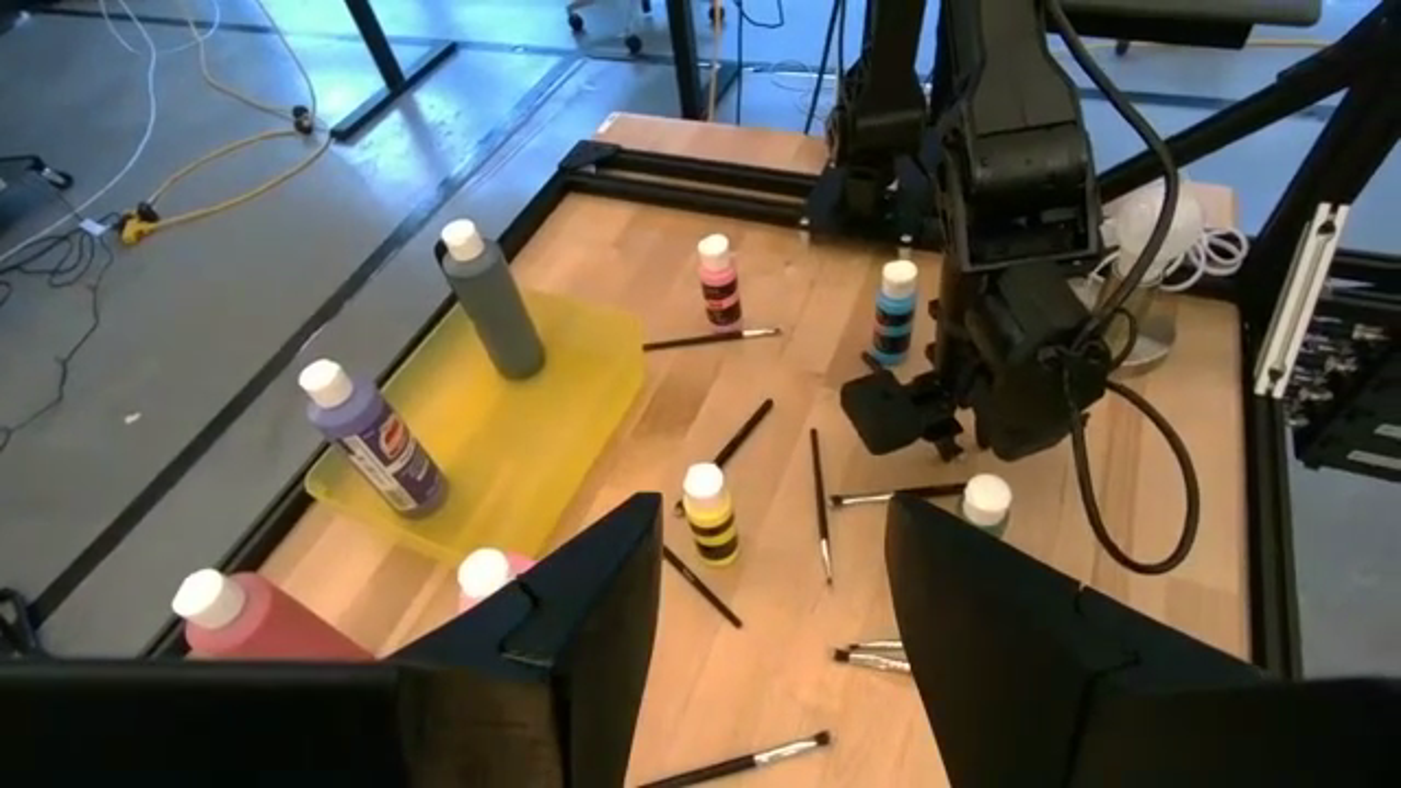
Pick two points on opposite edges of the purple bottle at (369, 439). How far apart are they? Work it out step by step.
Actual size ≈ 4.5 cm
Edges: (349, 458), (395, 415)
Size in pixels = sqrt((395 - 349)^2 + (458 - 415)^2) = 63 px
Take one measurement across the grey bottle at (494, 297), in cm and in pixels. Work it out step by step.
Actual size ≈ 5.1 cm
Edges: (464, 311), (518, 286)
Size in pixels = sqrt((518 - 464)^2 + (311 - 286)^2) = 60 px
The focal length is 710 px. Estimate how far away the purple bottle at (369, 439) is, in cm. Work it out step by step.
Depth = focal length * actual size / size in pixels = 710 * 4.5 / 63 = 50.7 cm
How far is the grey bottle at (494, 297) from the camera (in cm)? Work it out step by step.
Depth = focal length * actual size / size in pixels = 710 * 5.1 / 60 = 60.3 cm
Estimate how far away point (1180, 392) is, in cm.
59.0
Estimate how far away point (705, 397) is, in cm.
64.5
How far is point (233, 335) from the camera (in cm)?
209.1
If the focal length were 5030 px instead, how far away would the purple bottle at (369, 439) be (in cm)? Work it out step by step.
Depth = focal length * actual size / size in pixels = 5030 * 4.5 / 63 = 359.3 cm
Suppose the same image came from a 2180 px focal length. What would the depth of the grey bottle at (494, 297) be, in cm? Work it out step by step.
Depth = focal length * actual size / size in pixels = 2180 * 5.1 / 60 = 185.3 cm
